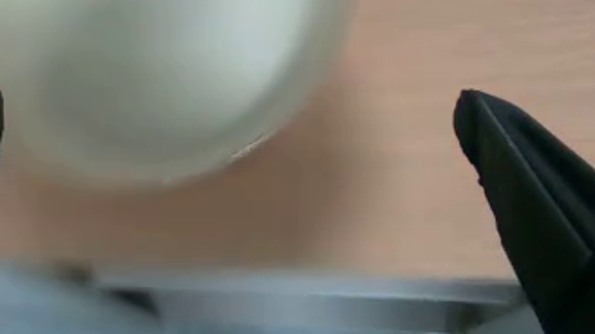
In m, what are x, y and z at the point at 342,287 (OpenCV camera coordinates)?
(0.015, 0.043, 0.222)

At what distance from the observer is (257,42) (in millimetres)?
260

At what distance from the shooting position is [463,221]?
0.745 ft

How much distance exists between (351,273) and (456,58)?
99 mm

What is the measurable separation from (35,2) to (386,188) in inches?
7.40

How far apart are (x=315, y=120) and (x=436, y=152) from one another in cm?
4.7

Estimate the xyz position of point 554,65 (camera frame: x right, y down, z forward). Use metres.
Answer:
(0.099, -0.040, 0.251)

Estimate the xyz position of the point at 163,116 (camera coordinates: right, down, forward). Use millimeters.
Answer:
(-57, -21, 248)

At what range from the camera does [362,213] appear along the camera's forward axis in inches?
9.02

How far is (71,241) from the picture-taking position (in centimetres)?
22.8

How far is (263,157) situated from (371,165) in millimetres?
41

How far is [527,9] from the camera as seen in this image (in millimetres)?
262

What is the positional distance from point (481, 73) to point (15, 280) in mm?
203

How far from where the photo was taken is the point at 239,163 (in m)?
0.237

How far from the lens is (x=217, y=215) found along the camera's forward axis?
231 mm

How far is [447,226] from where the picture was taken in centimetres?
22.7

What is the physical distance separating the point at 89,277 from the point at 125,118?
0.068 metres

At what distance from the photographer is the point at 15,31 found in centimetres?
26.6
